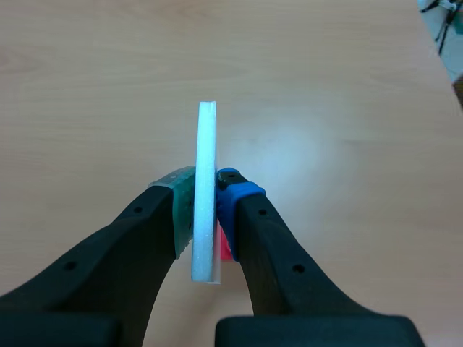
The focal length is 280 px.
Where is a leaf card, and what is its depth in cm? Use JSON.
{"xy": [207, 137], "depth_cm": 11.3}
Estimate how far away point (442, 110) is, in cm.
28.5
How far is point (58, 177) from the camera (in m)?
0.229
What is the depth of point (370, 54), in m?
0.316
